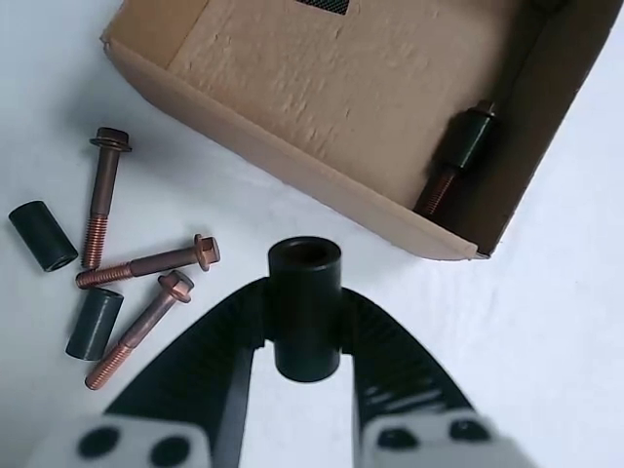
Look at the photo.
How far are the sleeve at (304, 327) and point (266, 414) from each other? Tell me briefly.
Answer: Roughly 14.3cm.
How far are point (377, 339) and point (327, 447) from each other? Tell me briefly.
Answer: Roughly 16.6cm.
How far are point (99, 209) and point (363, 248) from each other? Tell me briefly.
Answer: Roughly 14.5cm.
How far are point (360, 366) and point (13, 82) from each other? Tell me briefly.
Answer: Roughly 25.1cm.
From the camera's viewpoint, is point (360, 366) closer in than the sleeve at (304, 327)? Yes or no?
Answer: yes
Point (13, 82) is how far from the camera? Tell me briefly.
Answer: 23.8cm.
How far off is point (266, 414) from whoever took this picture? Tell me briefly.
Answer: 24.3cm, roughly.
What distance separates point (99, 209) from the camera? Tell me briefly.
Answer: Roughly 23.0cm.
